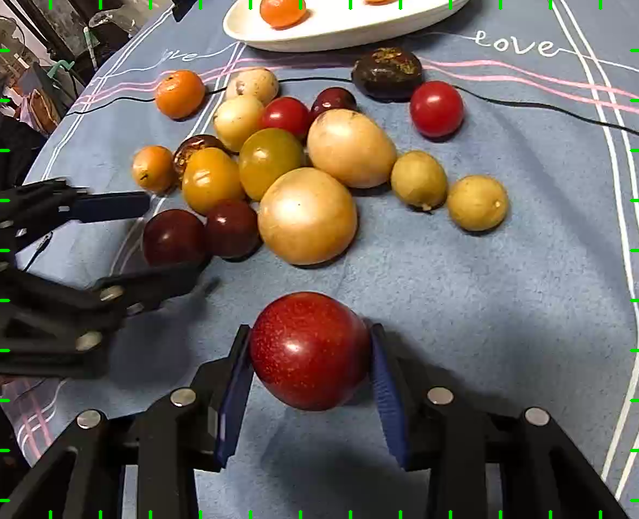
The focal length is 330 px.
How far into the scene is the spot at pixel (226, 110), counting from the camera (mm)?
approx. 189 mm

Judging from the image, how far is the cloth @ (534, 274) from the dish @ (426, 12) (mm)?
approx. 181 mm

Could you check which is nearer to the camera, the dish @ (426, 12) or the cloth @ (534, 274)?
the cloth

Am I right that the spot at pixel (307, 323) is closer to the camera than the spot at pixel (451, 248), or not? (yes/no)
yes

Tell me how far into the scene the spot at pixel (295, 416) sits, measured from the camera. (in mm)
approx. 134 mm

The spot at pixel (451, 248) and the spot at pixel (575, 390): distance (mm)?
approx. 86 mm

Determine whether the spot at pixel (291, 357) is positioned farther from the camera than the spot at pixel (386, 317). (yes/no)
no

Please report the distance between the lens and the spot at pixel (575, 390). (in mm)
approx. 98 mm

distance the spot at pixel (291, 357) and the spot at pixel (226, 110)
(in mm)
approx. 162 mm

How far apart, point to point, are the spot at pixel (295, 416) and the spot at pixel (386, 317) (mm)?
approx. 59 mm

